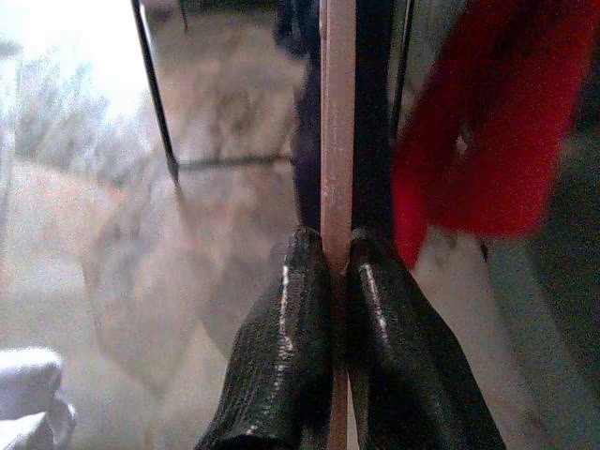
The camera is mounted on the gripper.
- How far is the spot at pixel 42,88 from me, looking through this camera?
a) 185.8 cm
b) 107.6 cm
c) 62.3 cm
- b) 107.6 cm
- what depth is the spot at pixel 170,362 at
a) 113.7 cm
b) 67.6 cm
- b) 67.6 cm
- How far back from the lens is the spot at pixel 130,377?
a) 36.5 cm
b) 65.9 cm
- b) 65.9 cm
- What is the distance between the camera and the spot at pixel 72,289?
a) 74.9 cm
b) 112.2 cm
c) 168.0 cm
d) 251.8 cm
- a) 74.9 cm
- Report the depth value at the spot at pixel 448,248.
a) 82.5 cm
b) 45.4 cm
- a) 82.5 cm
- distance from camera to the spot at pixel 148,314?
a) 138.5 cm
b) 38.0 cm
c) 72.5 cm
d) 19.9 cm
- c) 72.5 cm
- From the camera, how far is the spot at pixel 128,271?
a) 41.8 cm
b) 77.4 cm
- b) 77.4 cm
